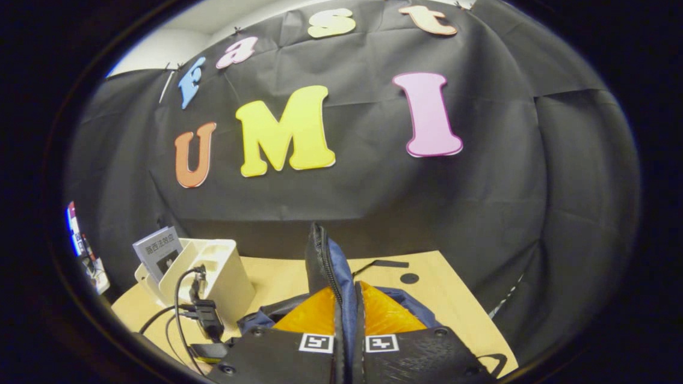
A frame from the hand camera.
Query: Work out how far the small dark disc at x=408, y=278 is from the spot at x=367, y=243. Measure in mm.
Result: 185mm
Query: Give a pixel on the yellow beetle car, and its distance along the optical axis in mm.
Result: not in this picture
